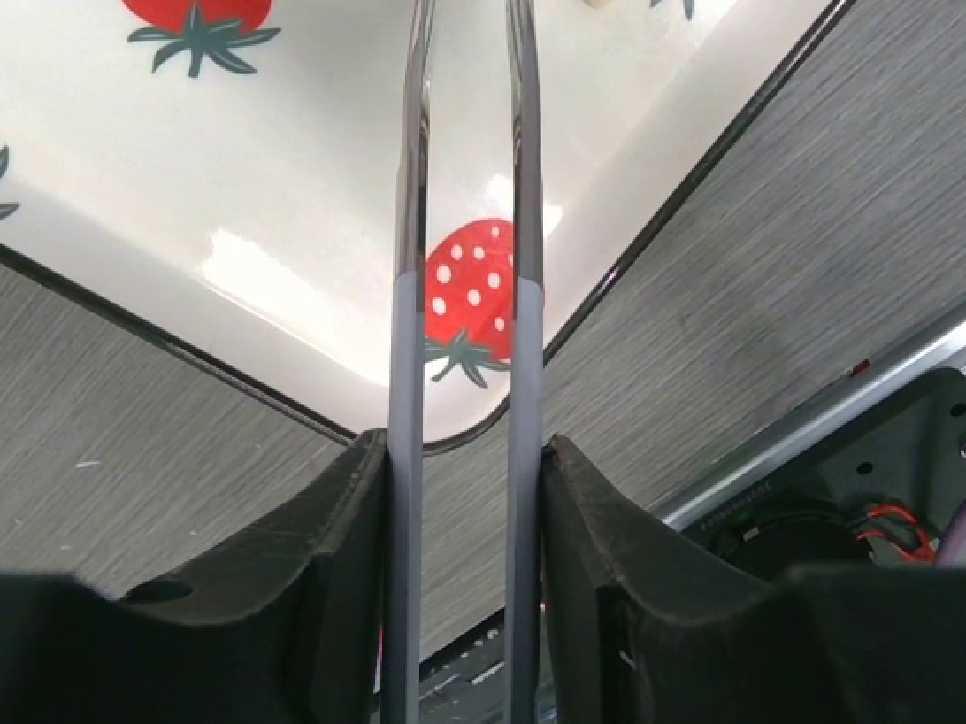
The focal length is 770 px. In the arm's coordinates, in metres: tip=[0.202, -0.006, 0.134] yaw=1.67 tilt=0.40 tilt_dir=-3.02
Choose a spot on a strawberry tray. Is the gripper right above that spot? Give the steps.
Strawberry tray: pixel (114, 85)
Where the gripper would land: (470, 243)
Gap right in the image ≈ -0.109 m
Gap up in the image ≈ 0.052 m
Image right, in the arm's axes = (cos(yaw), sin(yaw)) = (cos(1.67), sin(1.67)) = (-0.099, 0.995)
Image up, in the arm's axes = (-sin(yaw), cos(yaw)) = (-0.995, -0.099)
Move = gap right × image right + gap up × image up = -0.109 × (-0.099, 0.995) + 0.052 × (-0.995, -0.099) = (-0.041, -0.114) m
Goal = tip + move = (0.202, -0.006) + (-0.041, -0.114) = (0.161, -0.120) m
Length of the move = √((-0.041)² + (-0.114)²) = 0.121 m
Lined up (within 0.02 m)? 0.121 ≥ 0.02, so no
